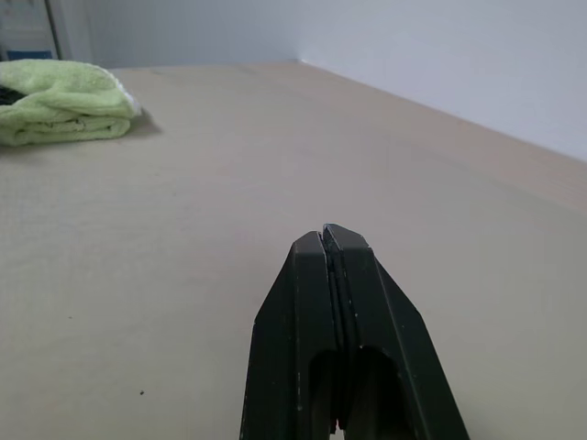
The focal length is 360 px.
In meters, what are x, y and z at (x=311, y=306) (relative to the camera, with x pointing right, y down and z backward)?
(0.004, 0.016, -0.064)

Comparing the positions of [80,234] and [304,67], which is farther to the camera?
[304,67]

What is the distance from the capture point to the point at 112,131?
410 millimetres

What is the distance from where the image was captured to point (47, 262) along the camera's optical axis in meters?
0.234

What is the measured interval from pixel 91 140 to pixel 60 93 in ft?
0.181

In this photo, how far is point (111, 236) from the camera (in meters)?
0.260

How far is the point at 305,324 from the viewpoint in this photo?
6.2 cm

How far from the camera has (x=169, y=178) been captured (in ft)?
1.132

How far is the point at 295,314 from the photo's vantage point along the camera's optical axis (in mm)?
63

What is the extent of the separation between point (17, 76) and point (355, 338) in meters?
0.497

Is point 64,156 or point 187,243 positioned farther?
point 64,156

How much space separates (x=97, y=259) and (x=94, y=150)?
0.193 metres

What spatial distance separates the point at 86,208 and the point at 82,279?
0.284 feet

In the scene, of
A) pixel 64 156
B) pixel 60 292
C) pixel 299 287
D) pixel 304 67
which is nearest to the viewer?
pixel 299 287

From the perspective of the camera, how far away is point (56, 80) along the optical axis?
0.405m

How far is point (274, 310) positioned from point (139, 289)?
0.576 ft

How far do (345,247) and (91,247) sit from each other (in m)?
0.227

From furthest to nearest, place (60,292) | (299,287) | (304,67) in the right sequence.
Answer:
(304,67) → (60,292) → (299,287)

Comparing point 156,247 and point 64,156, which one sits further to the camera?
point 64,156

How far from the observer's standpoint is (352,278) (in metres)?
0.068

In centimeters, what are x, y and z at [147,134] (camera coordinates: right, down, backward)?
(-16.9, -10.1, -42.9)

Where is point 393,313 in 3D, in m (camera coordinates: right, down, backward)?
(0.019, 0.017, -0.064)

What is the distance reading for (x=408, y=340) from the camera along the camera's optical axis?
0.061 m
